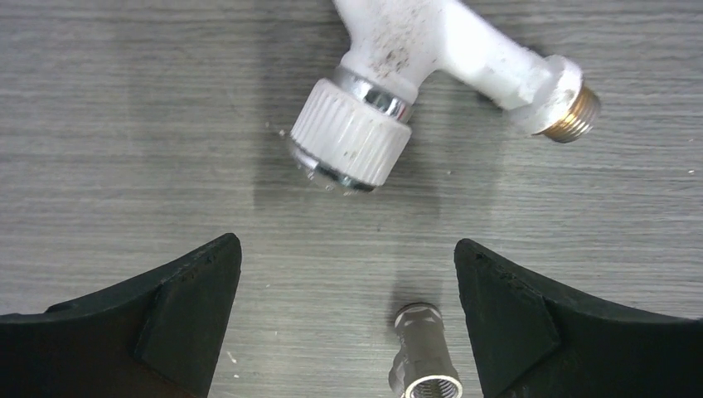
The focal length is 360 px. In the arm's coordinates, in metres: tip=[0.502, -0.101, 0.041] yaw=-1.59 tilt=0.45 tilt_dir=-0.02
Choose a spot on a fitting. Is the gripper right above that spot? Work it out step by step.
Fitting: pixel (423, 377)
Where the gripper would land: (346, 222)
Gap right in the image ≈ 0.034 m
Gap up in the image ≈ -0.055 m
Image right, in the arm's axes = (cos(yaw), sin(yaw)) = (cos(-1.59), sin(-1.59)) = (-0.019, -1.000)
Image up, in the arm's axes = (-sin(yaw), cos(yaw)) = (1.000, -0.019)
Move = gap right × image right + gap up × image up = 0.034 × (-0.019, -1.000) + (-0.055) × (1.000, -0.019) = (-0.056, -0.033) m
Target = tip + move = (0.502, -0.101) + (-0.056, -0.033) = (0.446, -0.134) m
Distance to move = √((-0.056)² + (-0.033)²) = 0.065 m
Lined up (within 0.02 m)? 0.065 ≥ 0.02, so no
